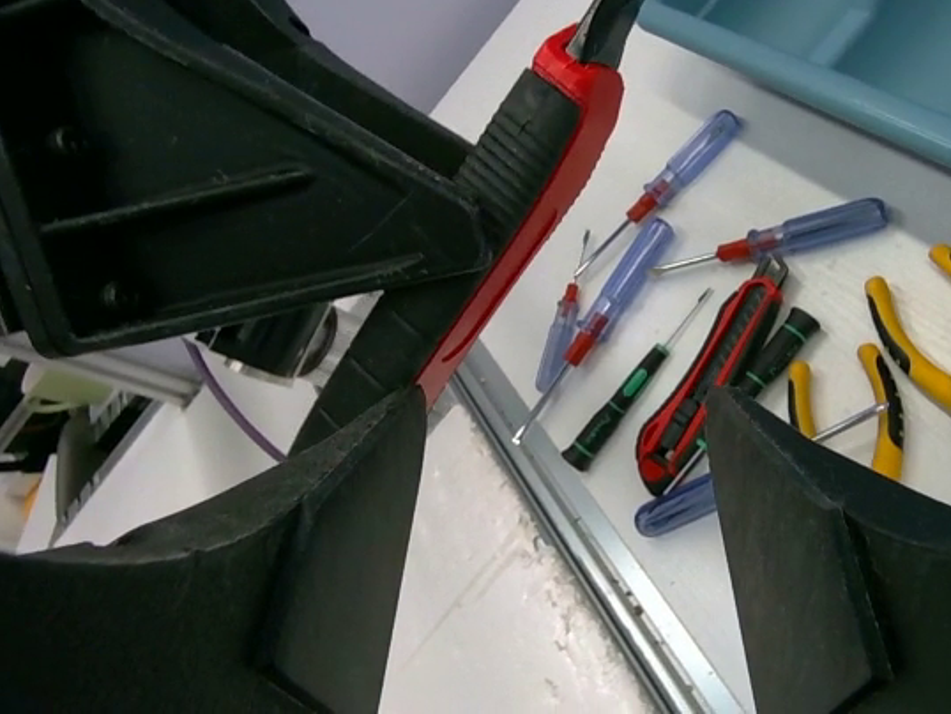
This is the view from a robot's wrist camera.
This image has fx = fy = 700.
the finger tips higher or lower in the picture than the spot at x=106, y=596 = higher
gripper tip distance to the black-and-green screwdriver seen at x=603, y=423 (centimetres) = 30.9
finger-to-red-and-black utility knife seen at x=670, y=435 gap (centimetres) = 27.5
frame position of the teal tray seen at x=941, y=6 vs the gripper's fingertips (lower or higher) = higher
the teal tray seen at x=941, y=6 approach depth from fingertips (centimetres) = 31.9
